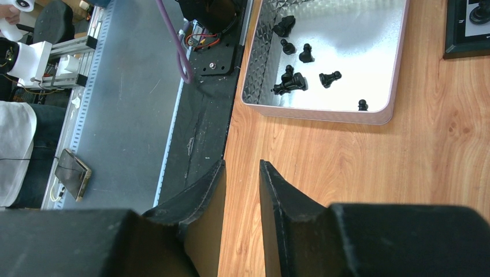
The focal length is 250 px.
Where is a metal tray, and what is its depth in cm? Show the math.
Position in the image: (351, 29)
Opposite edges: (250, 50), (399, 63)
Size in pixels = sqrt((399 - 250)^2 + (63 - 50)^2) = 150 px
Physical size ≈ 17.8 cm
Distance from the camera = focal length * physical size / size in pixels = 250 * 17.8 / 150 = 29.7 cm
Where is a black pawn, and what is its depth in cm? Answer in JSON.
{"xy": [305, 56], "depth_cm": 32.7}
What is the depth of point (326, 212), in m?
0.038
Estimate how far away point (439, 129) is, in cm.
24.5
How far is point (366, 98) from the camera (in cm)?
28.5
